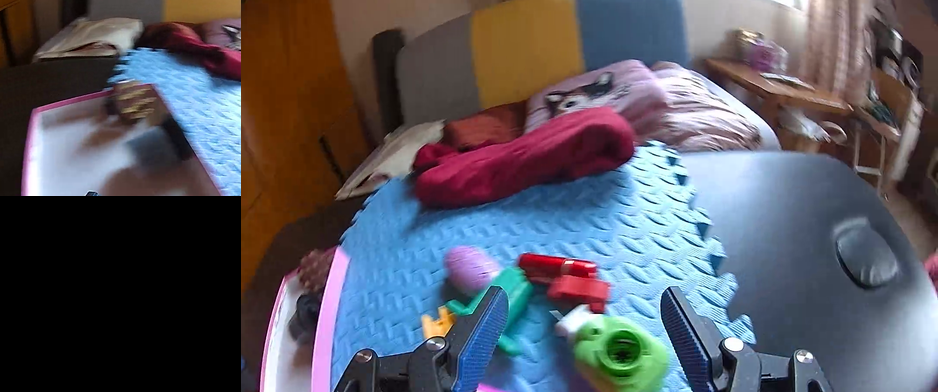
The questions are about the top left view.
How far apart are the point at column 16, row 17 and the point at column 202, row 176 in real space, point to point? 52.3 inches
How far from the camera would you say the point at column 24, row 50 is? 49.7 inches
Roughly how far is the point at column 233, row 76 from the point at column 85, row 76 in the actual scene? 12.3 inches
